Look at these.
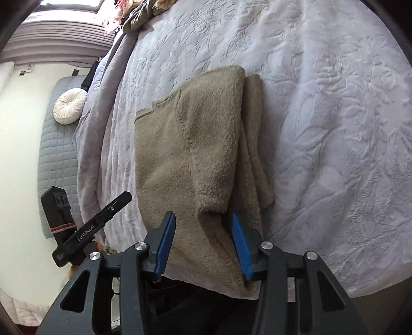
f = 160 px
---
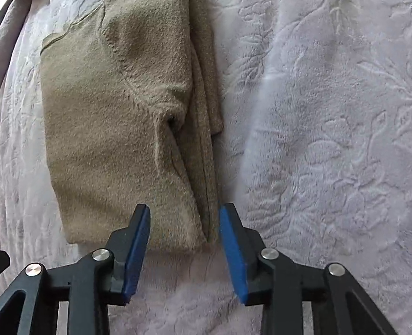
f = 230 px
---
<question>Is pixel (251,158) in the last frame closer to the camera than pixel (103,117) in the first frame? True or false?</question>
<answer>True</answer>
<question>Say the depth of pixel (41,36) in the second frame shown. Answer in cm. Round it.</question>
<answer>About 30 cm</answer>
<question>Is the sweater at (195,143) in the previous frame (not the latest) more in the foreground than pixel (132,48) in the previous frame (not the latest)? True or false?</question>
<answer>True</answer>
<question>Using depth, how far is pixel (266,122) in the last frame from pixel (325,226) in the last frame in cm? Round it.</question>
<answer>About 8 cm</answer>
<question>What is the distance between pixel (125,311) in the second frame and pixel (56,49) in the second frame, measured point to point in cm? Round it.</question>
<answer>About 32 cm</answer>
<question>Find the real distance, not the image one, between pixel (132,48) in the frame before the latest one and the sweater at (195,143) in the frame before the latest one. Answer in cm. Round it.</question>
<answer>About 61 cm</answer>
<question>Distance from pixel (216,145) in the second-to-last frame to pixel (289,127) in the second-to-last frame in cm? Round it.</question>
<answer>About 8 cm</answer>
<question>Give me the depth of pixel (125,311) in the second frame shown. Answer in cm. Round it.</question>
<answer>About 20 cm</answer>
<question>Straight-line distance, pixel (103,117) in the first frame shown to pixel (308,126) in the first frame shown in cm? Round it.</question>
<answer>About 62 cm</answer>
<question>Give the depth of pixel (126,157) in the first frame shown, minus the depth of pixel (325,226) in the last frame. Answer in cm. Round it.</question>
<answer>26 cm</answer>
